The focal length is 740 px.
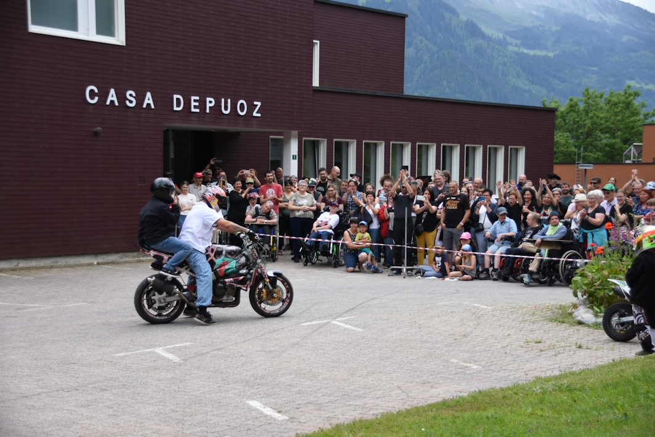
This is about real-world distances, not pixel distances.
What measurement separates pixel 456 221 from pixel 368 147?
12022mm

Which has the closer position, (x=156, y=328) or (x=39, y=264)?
(x=156, y=328)

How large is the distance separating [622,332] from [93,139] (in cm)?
1362

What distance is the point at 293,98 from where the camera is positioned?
75.3 feet

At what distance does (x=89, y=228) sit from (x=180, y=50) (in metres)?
5.45

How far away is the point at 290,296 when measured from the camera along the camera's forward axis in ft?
37.1

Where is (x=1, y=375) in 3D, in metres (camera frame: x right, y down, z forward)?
(-3.38, 1.63, 7.64)

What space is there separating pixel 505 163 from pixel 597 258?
2160cm

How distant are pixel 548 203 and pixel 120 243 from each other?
10.8 m

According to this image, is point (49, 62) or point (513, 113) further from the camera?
point (513, 113)

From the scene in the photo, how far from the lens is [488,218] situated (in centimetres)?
1706

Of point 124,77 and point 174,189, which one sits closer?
point 174,189

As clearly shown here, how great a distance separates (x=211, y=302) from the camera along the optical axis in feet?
35.2

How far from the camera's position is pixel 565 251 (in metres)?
15.6

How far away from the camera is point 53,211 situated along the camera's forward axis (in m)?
17.8

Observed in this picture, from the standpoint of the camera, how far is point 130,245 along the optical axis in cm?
1945

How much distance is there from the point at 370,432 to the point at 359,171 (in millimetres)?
22521

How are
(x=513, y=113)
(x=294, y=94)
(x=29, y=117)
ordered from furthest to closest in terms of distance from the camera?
1. (x=513, y=113)
2. (x=294, y=94)
3. (x=29, y=117)

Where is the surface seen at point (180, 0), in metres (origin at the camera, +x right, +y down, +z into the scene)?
(-4.00, -5.95, 20.11)

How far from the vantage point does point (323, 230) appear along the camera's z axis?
1842 cm

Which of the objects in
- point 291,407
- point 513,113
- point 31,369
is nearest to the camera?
point 291,407

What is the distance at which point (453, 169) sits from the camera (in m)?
31.1

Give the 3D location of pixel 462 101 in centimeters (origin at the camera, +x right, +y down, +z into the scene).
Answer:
(561, -486, 3064)
